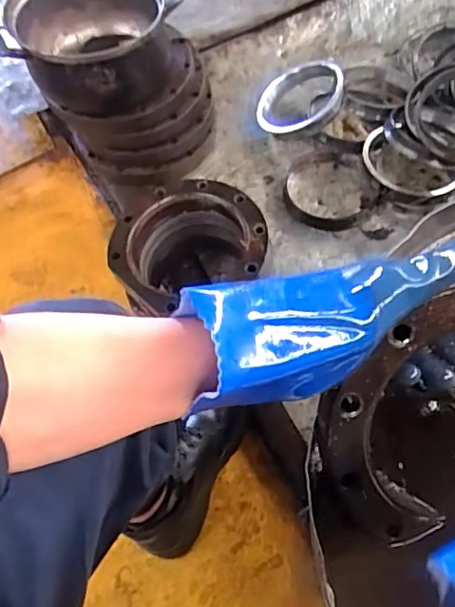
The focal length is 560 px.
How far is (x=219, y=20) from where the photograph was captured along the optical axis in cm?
121.8

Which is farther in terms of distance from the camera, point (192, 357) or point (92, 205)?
point (92, 205)

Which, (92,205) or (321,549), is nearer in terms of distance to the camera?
(321,549)

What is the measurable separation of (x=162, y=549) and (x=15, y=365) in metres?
0.506

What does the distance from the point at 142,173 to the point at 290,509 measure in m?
0.617

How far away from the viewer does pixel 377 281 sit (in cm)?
34.9

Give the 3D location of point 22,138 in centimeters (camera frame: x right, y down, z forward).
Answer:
(-40.0, -33.0, 119.6)

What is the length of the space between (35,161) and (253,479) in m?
0.753

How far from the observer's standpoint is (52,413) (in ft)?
1.109

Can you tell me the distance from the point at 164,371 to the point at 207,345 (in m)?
0.029

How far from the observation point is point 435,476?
45.8 centimetres

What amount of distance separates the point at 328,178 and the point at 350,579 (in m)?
0.742

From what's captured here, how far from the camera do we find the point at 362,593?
0.420 metres

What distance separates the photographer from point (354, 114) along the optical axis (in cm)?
100.2

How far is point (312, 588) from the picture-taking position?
0.717m

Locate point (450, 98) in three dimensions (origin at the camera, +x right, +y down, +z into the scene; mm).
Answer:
(394, -360, 938)

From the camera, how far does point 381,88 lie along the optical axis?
107.3 cm

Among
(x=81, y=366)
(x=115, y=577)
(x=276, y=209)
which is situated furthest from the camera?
(x=276, y=209)

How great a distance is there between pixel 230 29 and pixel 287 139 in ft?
1.076

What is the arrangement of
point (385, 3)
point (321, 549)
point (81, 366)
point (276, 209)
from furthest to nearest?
1. point (385, 3)
2. point (276, 209)
3. point (321, 549)
4. point (81, 366)

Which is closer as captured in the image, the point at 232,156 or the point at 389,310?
the point at 389,310

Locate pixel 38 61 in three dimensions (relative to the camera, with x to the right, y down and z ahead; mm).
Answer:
(-264, -347, 853)

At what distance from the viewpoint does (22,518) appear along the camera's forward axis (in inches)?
14.72
